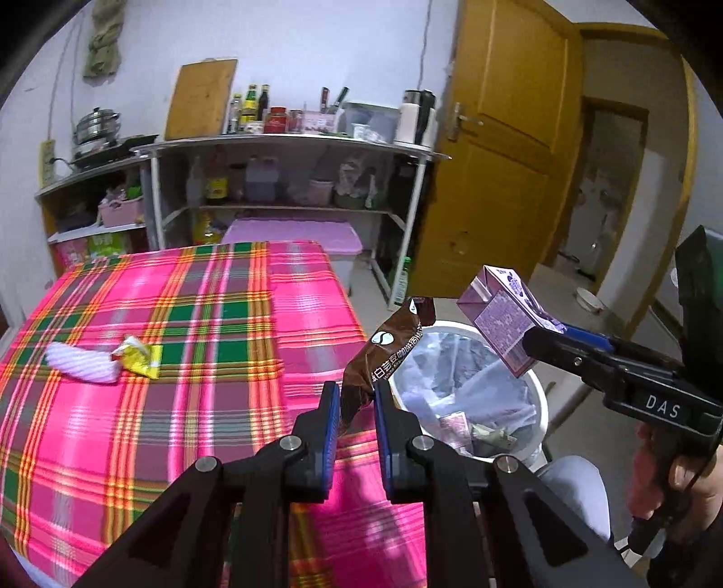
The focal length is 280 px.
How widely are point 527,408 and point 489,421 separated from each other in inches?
2.79

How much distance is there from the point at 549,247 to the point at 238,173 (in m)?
2.766

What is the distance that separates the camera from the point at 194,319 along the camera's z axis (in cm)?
30.3

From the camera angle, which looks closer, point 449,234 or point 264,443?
point 264,443

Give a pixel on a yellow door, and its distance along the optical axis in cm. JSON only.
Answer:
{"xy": [505, 149], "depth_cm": 98.6}

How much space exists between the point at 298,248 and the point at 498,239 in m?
1.182

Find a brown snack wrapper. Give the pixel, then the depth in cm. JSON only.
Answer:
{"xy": [384, 353], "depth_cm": 12.9}

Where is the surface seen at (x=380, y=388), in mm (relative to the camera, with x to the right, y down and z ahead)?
(9, 29, 111)

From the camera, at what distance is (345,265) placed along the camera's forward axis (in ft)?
3.398

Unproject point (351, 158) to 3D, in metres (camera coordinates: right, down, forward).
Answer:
(-0.029, -0.651, 1.019)

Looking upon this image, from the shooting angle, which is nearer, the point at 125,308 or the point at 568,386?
the point at 125,308

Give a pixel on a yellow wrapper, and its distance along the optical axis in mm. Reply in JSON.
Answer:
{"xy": [139, 359], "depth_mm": 215}

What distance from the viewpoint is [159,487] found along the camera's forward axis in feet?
0.461

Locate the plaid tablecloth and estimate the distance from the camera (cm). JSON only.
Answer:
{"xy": [180, 407], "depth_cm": 20.5}

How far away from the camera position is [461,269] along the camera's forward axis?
53.32 inches

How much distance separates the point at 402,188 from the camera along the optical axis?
4.016ft

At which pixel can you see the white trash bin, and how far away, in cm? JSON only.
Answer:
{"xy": [540, 400], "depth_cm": 31.4}

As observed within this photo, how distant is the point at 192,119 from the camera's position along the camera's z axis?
870 mm

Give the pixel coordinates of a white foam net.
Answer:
[83,369]

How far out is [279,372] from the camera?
10.29 inches

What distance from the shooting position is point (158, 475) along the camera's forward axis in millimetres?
149

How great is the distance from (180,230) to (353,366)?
1.331 m

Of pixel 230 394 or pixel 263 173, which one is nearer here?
pixel 230 394
